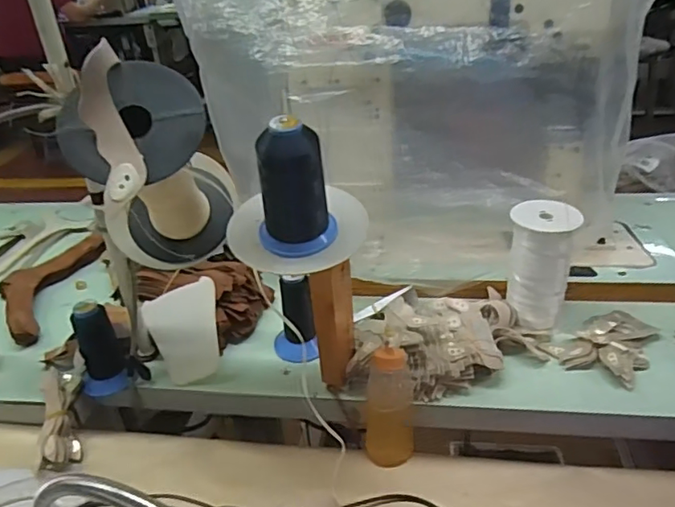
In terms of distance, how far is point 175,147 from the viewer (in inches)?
14.79

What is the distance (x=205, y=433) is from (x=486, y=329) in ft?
1.764

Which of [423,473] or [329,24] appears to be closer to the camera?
[423,473]

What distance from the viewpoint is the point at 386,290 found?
728 mm

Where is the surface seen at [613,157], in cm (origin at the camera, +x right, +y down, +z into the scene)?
(39.3, -13.7, 78.2)

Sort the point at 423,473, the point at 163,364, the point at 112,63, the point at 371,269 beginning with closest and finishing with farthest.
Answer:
1. the point at 112,63
2. the point at 423,473
3. the point at 163,364
4. the point at 371,269

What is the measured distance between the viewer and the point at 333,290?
569 millimetres

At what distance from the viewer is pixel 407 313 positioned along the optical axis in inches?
26.10

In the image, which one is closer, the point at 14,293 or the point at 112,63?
the point at 112,63

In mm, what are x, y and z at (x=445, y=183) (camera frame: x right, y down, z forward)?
(144, -92, 730)

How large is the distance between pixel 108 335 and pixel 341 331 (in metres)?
0.282

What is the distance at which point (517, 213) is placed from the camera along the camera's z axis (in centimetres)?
66.1

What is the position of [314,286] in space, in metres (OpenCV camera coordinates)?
(-0.024, 0.035, 0.570)

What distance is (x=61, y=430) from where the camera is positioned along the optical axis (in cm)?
62.0

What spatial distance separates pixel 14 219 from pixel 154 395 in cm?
61.9

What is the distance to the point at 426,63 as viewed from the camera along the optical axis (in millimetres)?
671

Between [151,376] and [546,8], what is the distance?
66.4 centimetres

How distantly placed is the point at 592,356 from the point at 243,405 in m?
0.427

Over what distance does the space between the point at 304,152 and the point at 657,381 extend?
0.481 metres

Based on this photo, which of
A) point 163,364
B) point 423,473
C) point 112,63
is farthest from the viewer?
point 163,364

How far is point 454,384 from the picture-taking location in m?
0.616

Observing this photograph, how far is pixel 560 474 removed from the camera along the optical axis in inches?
22.86

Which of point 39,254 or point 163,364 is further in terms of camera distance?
point 39,254
